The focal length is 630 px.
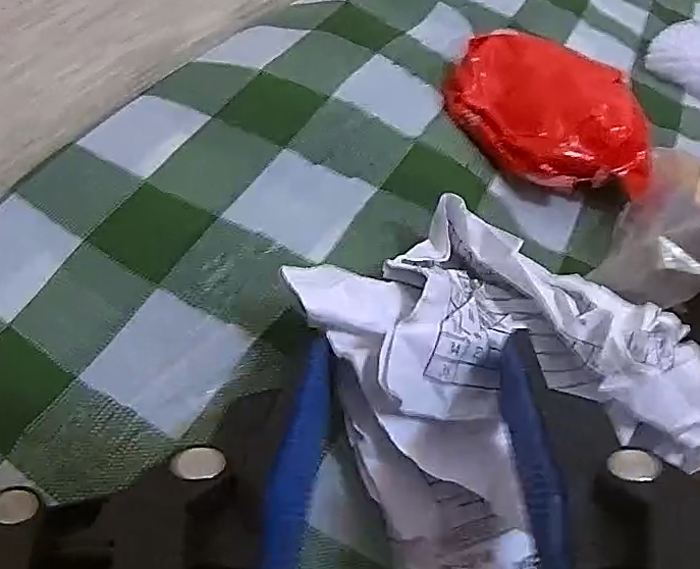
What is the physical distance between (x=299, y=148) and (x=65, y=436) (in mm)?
104

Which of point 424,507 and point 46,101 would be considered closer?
point 424,507

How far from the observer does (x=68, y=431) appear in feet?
0.417

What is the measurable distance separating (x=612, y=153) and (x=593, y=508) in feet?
0.480

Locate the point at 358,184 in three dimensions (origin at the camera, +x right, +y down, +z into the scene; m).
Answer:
(0.002, -0.028, 0.175)

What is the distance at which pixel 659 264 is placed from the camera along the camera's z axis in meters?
0.159

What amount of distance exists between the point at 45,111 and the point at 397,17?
138 millimetres

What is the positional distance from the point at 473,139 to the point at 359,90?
41 mm

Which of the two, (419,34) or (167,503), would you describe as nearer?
(167,503)

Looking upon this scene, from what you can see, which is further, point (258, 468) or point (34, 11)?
point (34, 11)

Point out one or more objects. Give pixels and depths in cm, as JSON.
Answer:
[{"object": "crumpled printed paper", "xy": [479, 400], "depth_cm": 11.8}, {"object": "red plastic bag", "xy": [545, 121], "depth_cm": 19.2}]

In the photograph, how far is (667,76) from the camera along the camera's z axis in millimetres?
251

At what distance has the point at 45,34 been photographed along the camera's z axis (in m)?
0.156

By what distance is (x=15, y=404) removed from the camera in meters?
0.130

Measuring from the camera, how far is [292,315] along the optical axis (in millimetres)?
148

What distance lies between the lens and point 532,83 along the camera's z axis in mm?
199

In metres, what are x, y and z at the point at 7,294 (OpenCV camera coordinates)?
(-0.089, 0.005, 0.147)

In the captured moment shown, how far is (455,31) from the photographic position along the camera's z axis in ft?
0.771
